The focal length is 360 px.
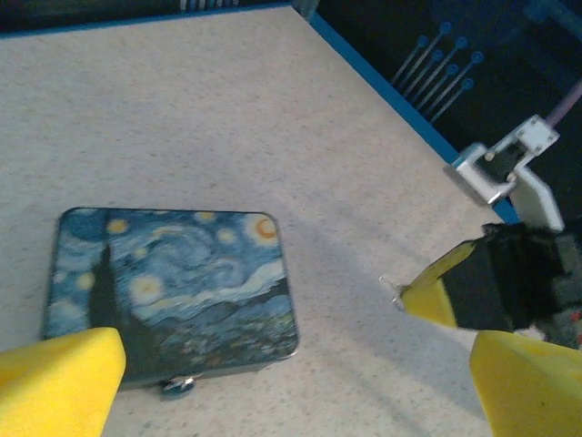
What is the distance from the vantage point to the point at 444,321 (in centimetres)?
23.9

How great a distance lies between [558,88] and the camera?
52.2cm

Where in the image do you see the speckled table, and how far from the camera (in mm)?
[227,109], 486 mm

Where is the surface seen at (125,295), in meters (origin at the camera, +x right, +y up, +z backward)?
(-0.117, -0.054, -0.248)

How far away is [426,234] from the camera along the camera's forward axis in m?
0.506

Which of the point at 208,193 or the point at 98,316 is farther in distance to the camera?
the point at 208,193

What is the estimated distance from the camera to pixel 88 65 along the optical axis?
437 mm

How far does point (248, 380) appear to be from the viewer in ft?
1.051

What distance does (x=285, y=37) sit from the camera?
63.3 centimetres

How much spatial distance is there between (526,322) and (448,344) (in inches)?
8.53

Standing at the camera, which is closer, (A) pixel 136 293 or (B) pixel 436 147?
(A) pixel 136 293

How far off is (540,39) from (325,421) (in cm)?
59.0

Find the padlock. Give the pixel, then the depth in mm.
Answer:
(177, 387), 266 mm

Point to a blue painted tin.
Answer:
[173, 287]

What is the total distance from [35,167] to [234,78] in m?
0.290

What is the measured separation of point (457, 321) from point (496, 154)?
0.112m

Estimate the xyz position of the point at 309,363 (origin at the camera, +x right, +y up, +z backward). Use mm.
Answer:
(18, -143, -348)

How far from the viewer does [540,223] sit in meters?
0.226

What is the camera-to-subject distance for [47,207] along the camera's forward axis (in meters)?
0.332

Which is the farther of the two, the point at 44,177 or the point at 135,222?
the point at 44,177
